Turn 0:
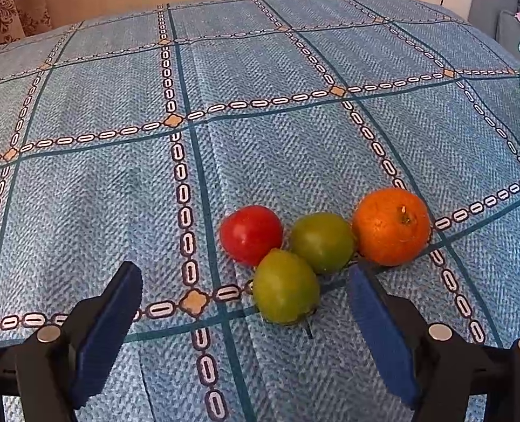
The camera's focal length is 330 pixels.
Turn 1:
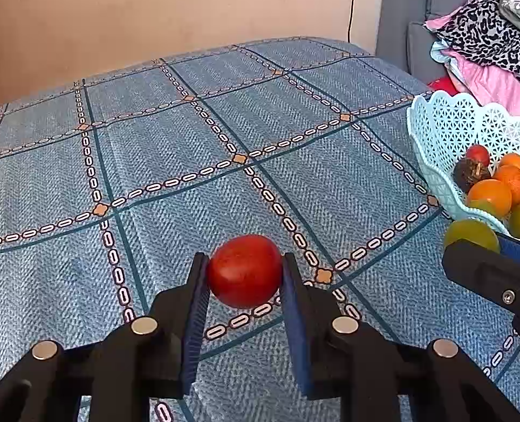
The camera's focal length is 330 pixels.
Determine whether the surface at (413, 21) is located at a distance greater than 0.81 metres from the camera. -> yes
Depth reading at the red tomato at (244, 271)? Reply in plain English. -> The red tomato at (244, 271) is at a depth of 0.109 metres.
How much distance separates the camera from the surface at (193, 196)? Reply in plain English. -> In camera coordinates, the surface at (193, 196) has a depth of 0.261 metres.
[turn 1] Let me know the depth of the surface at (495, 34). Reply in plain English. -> The surface at (495, 34) appears at a camera distance of 1.036 metres.
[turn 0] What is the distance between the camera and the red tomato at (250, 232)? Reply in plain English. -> Judging by eye, the red tomato at (250, 232) is 0.143 metres from the camera.
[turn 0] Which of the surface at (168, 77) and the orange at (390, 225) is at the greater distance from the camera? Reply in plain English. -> Seen from the camera, of the surface at (168, 77) and the orange at (390, 225) the further one is the surface at (168, 77).
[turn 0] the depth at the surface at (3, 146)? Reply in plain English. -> The depth at the surface at (3, 146) is 0.196 metres.
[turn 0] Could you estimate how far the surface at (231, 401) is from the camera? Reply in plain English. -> The surface at (231, 401) is at a depth of 0.120 metres.
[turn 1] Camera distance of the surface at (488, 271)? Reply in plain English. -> The surface at (488, 271) is at a depth of 0.107 metres.
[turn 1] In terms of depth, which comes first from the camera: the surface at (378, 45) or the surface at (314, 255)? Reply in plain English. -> Of the two, the surface at (378, 45) and the surface at (314, 255), the one nearest the camera is the surface at (314, 255).
